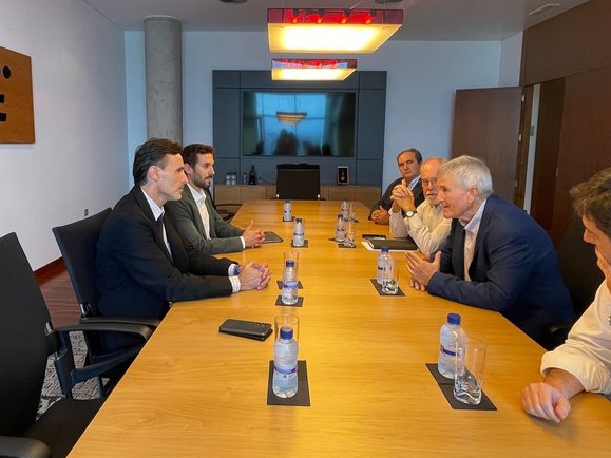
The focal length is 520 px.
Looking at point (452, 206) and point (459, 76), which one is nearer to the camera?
point (452, 206)

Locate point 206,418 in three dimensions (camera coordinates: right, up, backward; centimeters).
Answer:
(-22, -41, -112)

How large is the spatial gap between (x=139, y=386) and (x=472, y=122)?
6963mm

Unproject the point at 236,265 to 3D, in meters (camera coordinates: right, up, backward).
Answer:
(-0.32, -0.17, -2.42)

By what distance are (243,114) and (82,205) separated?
2.69m

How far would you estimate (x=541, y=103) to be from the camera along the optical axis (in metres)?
7.33

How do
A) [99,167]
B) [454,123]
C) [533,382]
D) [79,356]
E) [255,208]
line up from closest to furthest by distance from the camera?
[533,382] < [79,356] < [255,208] < [99,167] < [454,123]

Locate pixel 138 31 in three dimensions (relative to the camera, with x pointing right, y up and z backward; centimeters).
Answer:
(-232, 274, -713)

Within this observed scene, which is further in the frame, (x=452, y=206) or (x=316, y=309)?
(x=452, y=206)

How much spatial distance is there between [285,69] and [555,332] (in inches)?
126

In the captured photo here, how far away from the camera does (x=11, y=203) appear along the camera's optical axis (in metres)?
4.18

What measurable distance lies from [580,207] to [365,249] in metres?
1.76

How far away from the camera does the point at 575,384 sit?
4.27 ft

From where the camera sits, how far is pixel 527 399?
122 cm

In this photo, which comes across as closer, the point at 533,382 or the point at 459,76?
the point at 533,382

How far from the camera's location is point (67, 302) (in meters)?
4.22

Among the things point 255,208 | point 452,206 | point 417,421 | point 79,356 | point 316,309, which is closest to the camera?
point 417,421

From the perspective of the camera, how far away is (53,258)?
505cm

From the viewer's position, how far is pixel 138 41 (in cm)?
719

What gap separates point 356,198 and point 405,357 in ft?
19.9

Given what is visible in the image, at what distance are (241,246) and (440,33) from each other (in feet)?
17.9

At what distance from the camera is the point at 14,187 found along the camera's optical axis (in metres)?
4.23

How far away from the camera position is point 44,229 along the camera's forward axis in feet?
15.9
